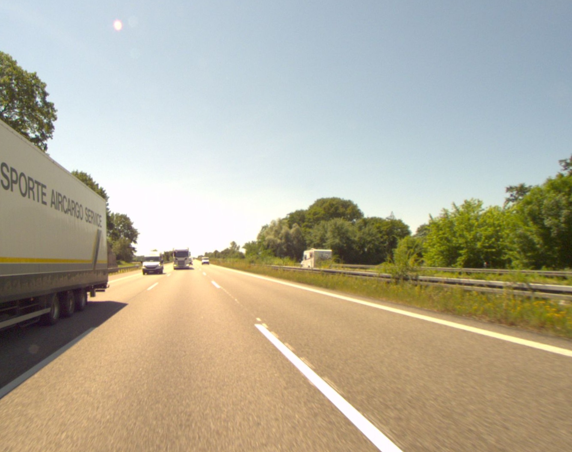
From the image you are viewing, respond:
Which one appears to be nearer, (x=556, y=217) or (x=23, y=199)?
(x=23, y=199)

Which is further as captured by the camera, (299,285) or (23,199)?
(299,285)

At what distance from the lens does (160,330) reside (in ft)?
27.9

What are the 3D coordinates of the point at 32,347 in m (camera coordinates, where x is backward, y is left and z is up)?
(-6.53, 4.97, -2.36)

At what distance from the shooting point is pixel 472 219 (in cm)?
5257

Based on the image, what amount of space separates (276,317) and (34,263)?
6.24m

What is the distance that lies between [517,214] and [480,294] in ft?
132

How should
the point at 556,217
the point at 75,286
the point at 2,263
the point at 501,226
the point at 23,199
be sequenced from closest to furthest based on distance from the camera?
1. the point at 2,263
2. the point at 23,199
3. the point at 75,286
4. the point at 556,217
5. the point at 501,226

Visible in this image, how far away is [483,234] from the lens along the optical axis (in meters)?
50.4

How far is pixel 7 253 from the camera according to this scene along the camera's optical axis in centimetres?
585

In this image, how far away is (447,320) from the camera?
1061cm

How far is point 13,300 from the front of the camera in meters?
5.96

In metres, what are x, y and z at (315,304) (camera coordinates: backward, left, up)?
(-13.67, -0.84, -2.67)

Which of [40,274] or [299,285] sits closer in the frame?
[40,274]

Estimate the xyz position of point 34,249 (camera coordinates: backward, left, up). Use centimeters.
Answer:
(-702, 517, -45)

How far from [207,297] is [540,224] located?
37439mm

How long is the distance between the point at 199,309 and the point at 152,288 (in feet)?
31.5

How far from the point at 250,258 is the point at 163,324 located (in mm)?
43790

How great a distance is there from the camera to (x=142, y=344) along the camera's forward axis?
277 inches

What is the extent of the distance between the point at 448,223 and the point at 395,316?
46203 mm

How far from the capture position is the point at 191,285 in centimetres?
2330

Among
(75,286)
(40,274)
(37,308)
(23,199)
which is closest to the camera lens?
(23,199)

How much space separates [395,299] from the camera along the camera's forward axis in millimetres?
14160
